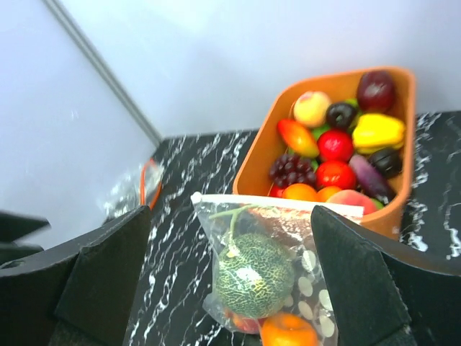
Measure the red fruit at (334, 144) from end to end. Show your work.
True size: about 7.1 cm
Edges: (317, 144), (353, 146)
Apparent size = sqrt((353 - 317)^2 + (146 - 144)^2) = 36 px
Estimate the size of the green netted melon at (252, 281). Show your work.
True size: about 11.3 cm
Edges: (243, 315), (266, 236)
Apparent size = sqrt((266 - 243)^2 + (315 - 236)^2) = 82 px
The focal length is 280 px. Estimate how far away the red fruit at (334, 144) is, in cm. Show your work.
Depth = focal length * true size / apparent size = 280 * 7.1 / 36 = 55.2 cm
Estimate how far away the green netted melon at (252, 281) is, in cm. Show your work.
Depth = focal length * true size / apparent size = 280 * 11.3 / 82 = 38.6 cm
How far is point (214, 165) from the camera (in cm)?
86.3
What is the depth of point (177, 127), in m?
1.06
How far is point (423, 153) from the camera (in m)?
0.59
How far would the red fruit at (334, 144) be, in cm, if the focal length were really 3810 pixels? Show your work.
Depth = focal length * true size / apparent size = 3810 * 7.1 / 36 = 751.4 cm
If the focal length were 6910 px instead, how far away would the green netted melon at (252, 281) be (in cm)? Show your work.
Depth = focal length * true size / apparent size = 6910 * 11.3 / 82 = 952.2 cm
